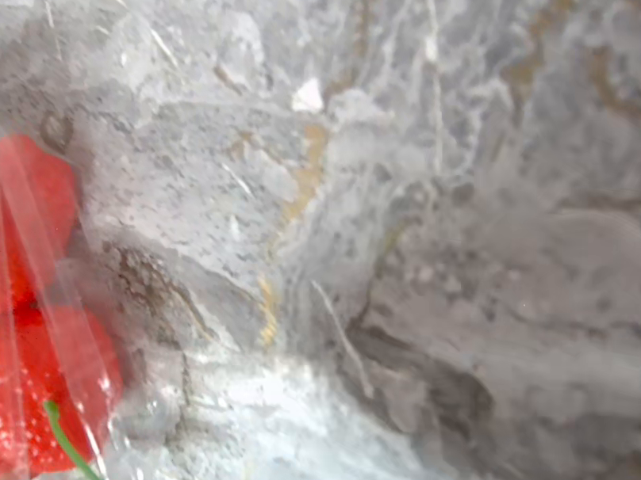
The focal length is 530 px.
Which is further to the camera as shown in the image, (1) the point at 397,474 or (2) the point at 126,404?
(2) the point at 126,404

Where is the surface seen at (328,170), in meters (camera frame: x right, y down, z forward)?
(0.000, -0.013, 0.107)

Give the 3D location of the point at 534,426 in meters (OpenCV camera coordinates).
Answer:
(0.032, 0.028, 0.103)

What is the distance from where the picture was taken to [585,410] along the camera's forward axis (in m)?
0.099

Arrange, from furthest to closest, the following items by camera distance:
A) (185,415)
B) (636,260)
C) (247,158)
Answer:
(185,415)
(247,158)
(636,260)

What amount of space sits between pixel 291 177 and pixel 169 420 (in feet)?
0.241

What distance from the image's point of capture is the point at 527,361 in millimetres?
101

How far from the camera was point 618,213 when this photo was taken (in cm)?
9.1

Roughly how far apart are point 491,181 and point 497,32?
2.1cm

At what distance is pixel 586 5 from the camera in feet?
0.285

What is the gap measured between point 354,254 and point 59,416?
8.4cm

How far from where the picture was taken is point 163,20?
114mm

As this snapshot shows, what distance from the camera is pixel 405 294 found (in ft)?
0.348

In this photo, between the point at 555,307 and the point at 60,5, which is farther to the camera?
the point at 60,5

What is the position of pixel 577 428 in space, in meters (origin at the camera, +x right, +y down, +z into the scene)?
(0.037, 0.027, 0.100)

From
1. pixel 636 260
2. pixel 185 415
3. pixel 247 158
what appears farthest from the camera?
pixel 185 415

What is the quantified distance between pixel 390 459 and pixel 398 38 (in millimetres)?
74

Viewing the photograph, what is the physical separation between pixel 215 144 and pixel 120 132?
0.096 ft

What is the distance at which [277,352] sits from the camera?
0.395 feet

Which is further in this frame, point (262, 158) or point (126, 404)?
point (126, 404)

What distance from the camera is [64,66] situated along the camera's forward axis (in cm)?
12.9

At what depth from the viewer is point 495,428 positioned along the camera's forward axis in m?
0.105
